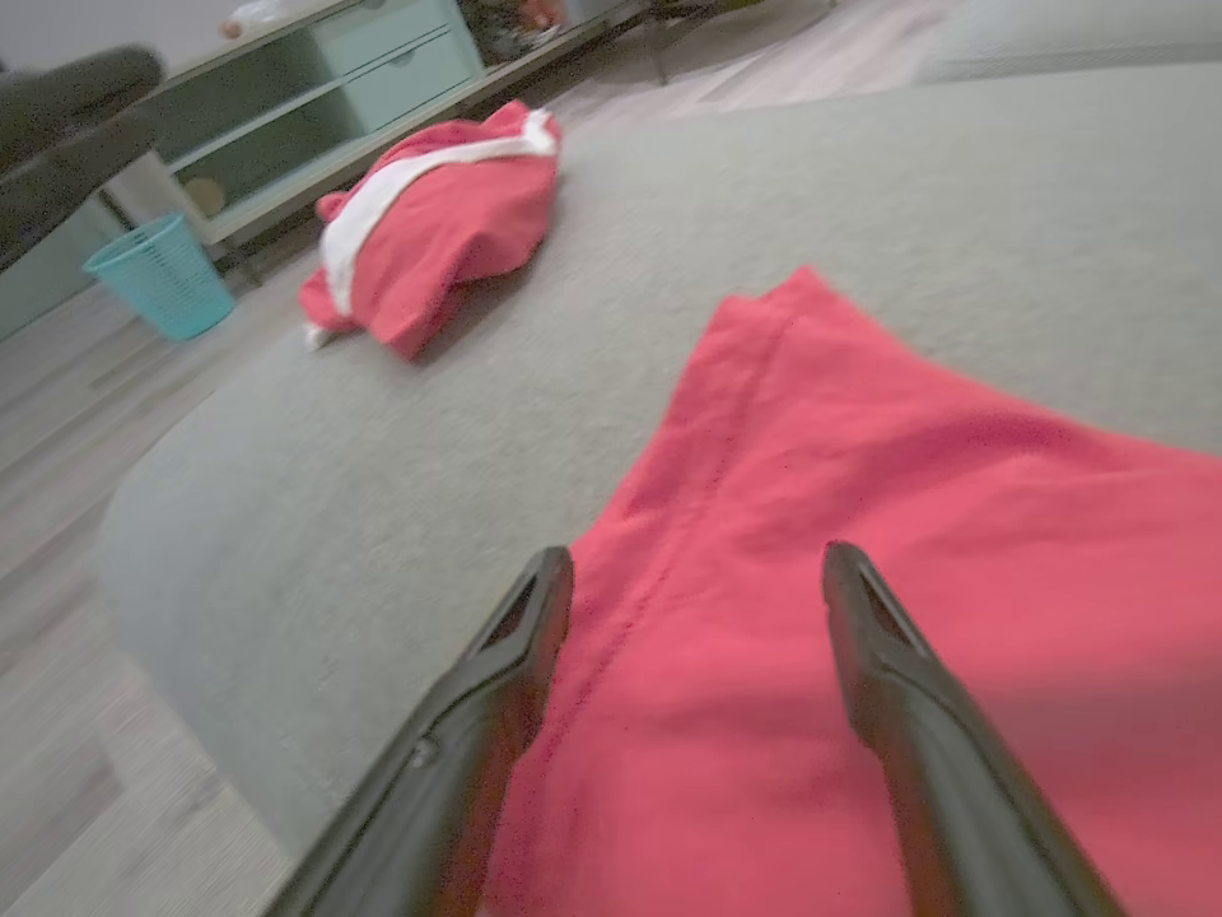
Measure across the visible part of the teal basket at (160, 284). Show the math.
Physical size ≈ 22.4 cm
Endpoints: (133, 310), (202, 246)
Size in the image = √((202 - 133)² + (310 - 246)²) = 94 px
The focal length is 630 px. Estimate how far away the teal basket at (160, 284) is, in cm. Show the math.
Distance from the camera = focal length · physical size / size in the image = 630 · 22.4 / 94 = 150.1 cm
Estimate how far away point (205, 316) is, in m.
1.547
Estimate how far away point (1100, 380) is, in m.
0.156
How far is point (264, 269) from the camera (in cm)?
177.8
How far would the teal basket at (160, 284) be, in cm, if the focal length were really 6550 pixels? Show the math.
Distance from the camera = focal length · physical size / size in the image = 6550 · 22.4 / 94 = 1560.9 cm
